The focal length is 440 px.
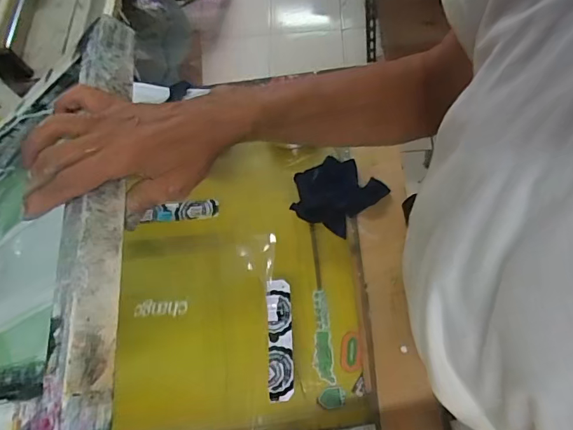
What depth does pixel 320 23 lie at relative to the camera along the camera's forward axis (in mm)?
2069

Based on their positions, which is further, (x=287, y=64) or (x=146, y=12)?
(x=287, y=64)

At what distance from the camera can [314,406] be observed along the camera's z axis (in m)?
0.596

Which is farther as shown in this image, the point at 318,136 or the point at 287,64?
the point at 287,64

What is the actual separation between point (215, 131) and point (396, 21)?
149.7 cm

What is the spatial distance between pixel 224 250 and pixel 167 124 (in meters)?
0.363

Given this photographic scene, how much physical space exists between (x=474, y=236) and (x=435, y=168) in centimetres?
9.6

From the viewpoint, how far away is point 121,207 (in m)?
0.377

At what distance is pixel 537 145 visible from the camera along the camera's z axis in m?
0.225

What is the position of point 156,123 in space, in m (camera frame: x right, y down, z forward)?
(-0.102, -0.073, 0.367)

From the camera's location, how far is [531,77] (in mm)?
236

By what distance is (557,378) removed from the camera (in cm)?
21.1

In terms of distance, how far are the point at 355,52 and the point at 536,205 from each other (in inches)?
66.35

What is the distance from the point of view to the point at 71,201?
362 mm

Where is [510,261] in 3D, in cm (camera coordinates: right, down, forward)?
(13.0, 2.7, 24.2)

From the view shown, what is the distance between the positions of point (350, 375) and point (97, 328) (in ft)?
1.254

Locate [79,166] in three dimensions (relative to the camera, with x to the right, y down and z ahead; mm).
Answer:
(-155, -36, 355)

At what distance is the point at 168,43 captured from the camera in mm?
1584

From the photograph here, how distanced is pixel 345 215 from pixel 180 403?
0.381m

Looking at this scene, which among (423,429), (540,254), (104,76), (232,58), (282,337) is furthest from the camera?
(232,58)

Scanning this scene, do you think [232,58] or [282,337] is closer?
[282,337]

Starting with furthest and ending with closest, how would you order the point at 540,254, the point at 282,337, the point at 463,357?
the point at 282,337
the point at 463,357
the point at 540,254

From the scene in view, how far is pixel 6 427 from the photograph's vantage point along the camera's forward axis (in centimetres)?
34.8
